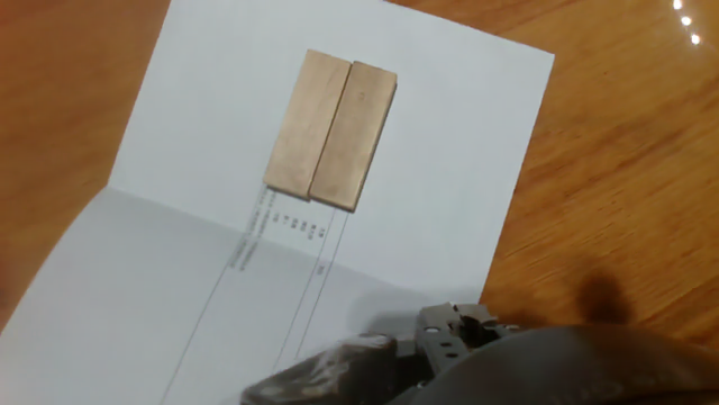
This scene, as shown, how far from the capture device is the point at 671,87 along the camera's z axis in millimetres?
279

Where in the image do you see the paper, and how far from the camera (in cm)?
(451, 146), 27.7 cm

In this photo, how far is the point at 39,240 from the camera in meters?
0.277

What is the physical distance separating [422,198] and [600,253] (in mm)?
99

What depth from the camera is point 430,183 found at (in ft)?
0.906

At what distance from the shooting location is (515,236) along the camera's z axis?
0.901 feet

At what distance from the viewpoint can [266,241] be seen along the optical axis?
0.275 meters

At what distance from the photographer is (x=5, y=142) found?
0.922ft

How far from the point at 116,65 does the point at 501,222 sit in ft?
0.751

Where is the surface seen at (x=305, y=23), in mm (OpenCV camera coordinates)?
(-34, -102, 284)

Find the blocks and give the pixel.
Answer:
(333,127)

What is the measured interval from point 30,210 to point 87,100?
0.221 feet

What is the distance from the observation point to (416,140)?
27.8 cm

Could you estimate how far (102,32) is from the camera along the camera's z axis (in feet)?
0.936

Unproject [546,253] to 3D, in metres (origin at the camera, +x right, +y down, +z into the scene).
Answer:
(0.096, 0.026, 0.274)

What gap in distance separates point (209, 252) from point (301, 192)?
0.200ft
